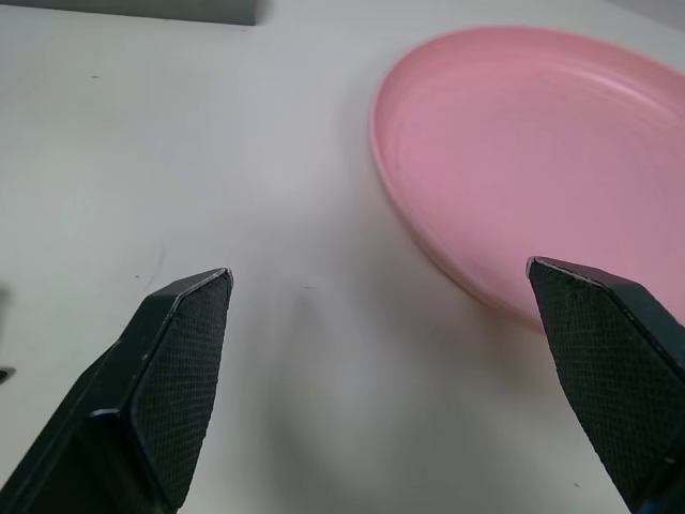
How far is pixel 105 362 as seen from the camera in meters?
0.062

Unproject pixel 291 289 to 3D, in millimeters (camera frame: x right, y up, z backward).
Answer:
(-16, -11, -147)

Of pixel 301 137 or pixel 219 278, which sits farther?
pixel 301 137

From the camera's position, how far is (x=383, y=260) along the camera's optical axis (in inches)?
6.19

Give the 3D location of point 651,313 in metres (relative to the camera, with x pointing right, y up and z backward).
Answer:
(0.050, -0.009, -0.067)

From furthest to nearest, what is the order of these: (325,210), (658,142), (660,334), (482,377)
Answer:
(658,142), (325,210), (482,377), (660,334)

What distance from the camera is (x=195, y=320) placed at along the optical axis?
78mm

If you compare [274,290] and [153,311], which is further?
[274,290]

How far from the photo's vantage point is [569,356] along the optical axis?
3.31 inches

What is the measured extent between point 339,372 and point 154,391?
0.250ft

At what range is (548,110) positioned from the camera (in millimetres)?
229

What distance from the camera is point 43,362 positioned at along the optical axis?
0.124m

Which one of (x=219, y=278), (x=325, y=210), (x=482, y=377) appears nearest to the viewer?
(x=219, y=278)

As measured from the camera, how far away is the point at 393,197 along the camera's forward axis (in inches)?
6.48

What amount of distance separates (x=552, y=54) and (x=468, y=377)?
0.203m

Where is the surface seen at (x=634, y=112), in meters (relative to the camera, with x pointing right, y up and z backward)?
(0.162, 0.079, -0.228)

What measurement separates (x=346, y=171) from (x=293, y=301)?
0.218 ft

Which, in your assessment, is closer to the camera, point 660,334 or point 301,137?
point 660,334

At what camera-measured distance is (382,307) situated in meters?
0.147

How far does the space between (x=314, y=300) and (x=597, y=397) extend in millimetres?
90

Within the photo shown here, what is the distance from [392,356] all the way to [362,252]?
0.135 feet

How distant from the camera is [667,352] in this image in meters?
0.061

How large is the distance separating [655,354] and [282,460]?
8.9 centimetres
